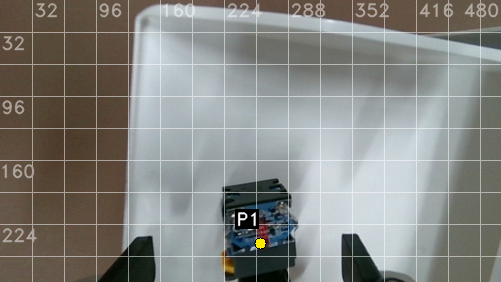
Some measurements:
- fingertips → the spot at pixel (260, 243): 0.7 centimeters.
